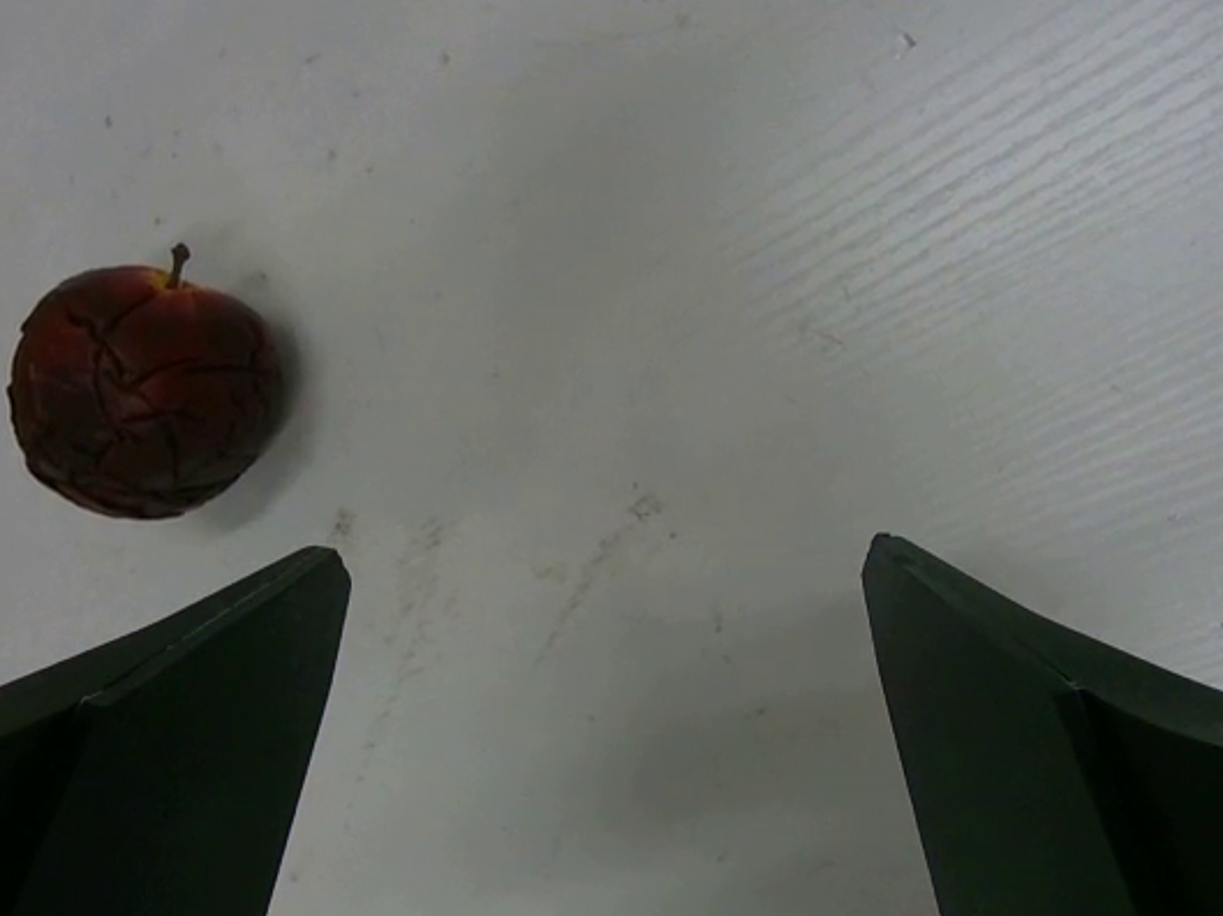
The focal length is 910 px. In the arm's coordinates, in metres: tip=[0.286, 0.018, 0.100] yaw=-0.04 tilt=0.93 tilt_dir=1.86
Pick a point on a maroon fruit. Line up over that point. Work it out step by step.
Maroon fruit: pixel (144, 392)
Spot straight below the gripper: (747, 519)
Gap right in the picture ≈ -0.137 m
Gap up in the picture ≈ 0.034 m
Picture right, in the arm's axes = (cos(yaw), sin(yaw)) = (cos(-0.04), sin(-0.04)) = (0.999, -0.040)
Picture up, in the arm's axes = (-sin(yaw), cos(yaw)) = (0.040, 0.999)
Move = gap right * picture right + gap up * picture up = -0.137 * (0.999, -0.040) + 0.034 * (0.040, 0.999) = (-0.136, 0.039) m
Goal = tip + move = (0.286, 0.018) + (-0.136, 0.039) = (0.150, 0.057) m
Distance to move = sqrt((-0.136)^2 + 0.039^2) = 0.141 m
Lined up before the move (within 0.02 m)? 0.141 >= 0.02, so no
